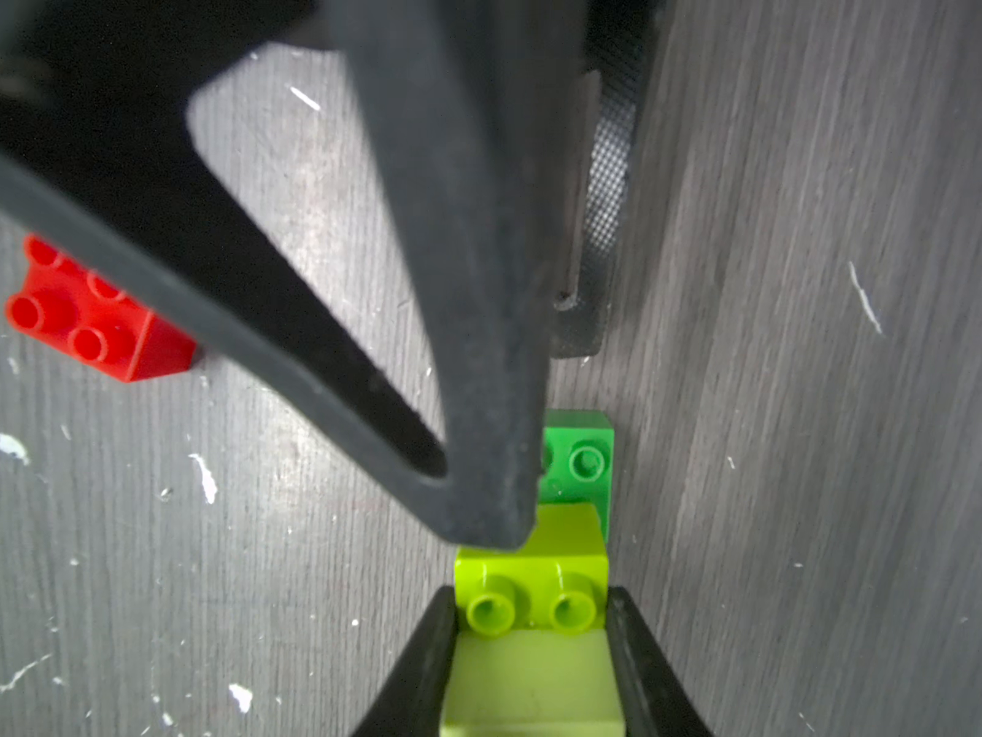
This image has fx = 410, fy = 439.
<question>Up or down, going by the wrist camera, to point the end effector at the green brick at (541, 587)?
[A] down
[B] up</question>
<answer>B</answer>
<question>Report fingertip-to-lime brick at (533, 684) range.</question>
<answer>2.0 cm</answer>
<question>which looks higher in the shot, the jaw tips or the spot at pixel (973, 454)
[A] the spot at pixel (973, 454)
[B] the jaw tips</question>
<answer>A</answer>
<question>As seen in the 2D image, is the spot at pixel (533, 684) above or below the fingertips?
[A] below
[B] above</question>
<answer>A</answer>
